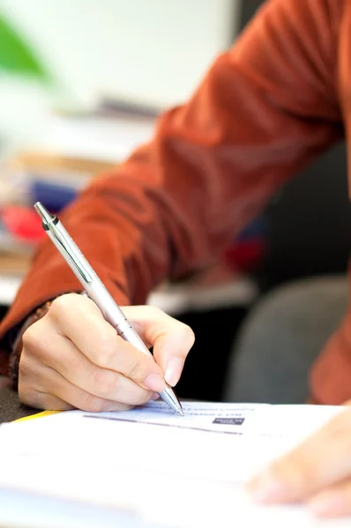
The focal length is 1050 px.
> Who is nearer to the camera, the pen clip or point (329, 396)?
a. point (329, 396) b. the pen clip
b
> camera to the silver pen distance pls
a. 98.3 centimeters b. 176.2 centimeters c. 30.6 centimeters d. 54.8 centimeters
d
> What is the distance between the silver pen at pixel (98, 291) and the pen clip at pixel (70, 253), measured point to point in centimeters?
2.4 centimeters.
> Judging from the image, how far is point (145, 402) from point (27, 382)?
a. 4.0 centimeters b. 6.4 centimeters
b
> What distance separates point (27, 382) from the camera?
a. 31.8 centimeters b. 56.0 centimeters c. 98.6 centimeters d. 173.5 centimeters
b
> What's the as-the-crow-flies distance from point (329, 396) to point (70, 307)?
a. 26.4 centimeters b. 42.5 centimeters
a
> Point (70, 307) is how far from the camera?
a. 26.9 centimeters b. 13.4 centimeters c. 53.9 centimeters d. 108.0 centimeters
c
